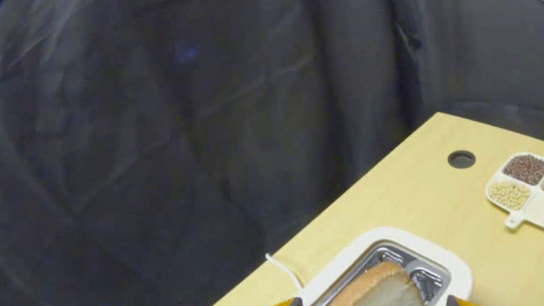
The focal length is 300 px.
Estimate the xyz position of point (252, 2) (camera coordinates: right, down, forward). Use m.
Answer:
(-0.075, -0.360, 0.560)

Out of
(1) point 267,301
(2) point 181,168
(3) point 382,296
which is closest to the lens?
(3) point 382,296

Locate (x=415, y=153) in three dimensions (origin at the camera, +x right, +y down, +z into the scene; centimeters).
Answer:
(29.2, -0.4, 56.2)

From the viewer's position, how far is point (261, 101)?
634mm

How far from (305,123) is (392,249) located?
48.9cm

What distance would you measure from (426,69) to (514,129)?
30.3cm

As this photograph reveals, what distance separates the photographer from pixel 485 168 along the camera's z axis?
43.6 cm

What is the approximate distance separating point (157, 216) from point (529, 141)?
795mm

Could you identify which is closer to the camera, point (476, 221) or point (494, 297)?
point (494, 297)

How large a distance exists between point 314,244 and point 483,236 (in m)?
0.277

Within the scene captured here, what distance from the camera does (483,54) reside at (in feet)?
1.795

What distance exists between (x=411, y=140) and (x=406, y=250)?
45.8 centimetres

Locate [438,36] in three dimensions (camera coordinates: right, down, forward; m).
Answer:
(0.380, -0.355, 0.616)

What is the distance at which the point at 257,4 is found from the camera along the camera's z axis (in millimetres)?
566

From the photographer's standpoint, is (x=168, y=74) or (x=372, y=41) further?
(x=372, y=41)

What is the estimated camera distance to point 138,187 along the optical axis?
1.863 ft

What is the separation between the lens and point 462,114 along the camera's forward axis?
2.270ft

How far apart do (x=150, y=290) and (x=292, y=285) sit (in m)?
0.414

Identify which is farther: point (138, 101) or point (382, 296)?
point (138, 101)

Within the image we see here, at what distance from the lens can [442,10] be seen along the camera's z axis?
566 mm

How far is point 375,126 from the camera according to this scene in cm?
75.7

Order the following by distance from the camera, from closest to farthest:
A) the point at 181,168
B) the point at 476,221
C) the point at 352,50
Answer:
the point at 476,221 < the point at 181,168 < the point at 352,50

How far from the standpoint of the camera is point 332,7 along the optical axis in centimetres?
61.8
